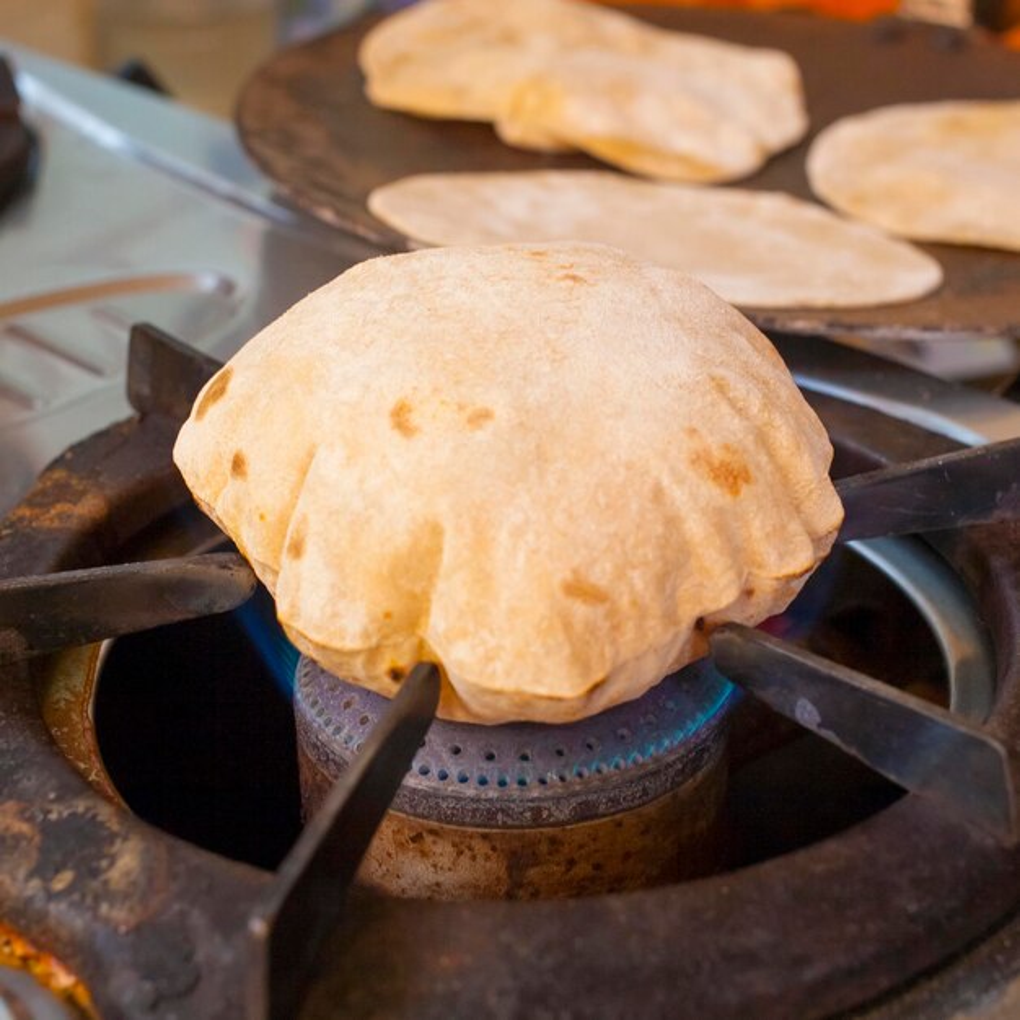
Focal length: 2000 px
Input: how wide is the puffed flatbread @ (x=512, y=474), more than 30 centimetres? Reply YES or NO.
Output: NO
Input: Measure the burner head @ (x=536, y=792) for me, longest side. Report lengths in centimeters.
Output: 9.4
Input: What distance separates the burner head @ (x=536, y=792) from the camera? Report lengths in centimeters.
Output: 43.8
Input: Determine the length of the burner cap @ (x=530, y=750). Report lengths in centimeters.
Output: 9.1
